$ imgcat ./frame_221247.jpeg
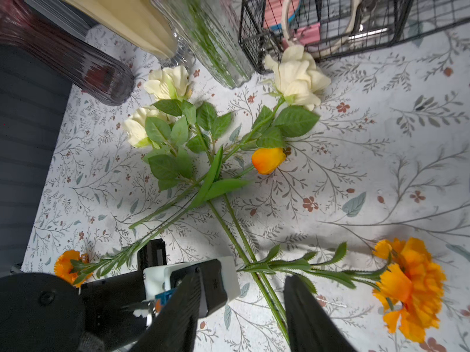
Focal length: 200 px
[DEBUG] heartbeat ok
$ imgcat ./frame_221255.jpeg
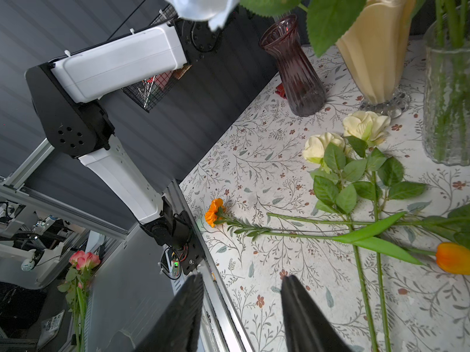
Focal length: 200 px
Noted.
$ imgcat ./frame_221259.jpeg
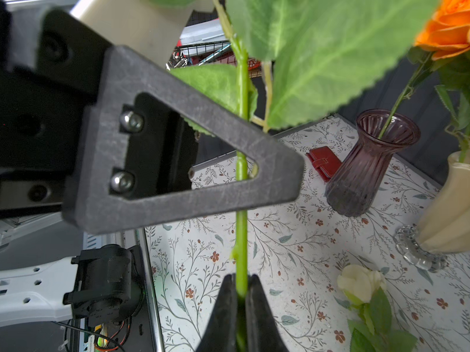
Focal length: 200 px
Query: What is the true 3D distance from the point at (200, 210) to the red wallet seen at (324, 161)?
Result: about 22 in
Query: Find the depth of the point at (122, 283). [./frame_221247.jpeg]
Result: about 7 in
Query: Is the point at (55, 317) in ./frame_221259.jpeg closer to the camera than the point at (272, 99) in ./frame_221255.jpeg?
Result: yep
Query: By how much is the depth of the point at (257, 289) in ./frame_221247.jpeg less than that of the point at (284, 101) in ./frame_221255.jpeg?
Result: 15 in
